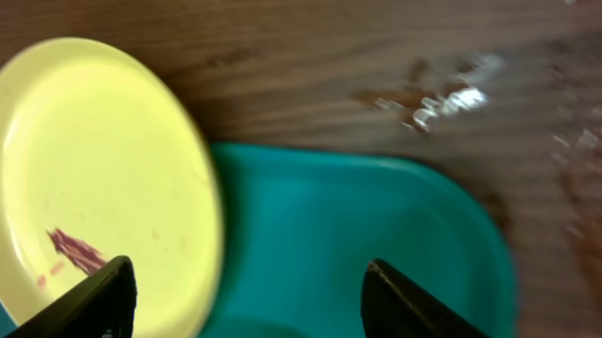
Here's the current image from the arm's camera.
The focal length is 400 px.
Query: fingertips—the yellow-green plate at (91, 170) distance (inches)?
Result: 7.1 inches
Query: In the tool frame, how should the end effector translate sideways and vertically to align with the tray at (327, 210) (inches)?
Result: right: 1.5 inches, down: 1.7 inches
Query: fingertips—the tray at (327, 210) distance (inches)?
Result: 4.1 inches
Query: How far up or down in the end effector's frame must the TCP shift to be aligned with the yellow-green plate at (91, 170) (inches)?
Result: down: 2.1 inches
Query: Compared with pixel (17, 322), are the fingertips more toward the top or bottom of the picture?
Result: top
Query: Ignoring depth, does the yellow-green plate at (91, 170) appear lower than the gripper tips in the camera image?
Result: no
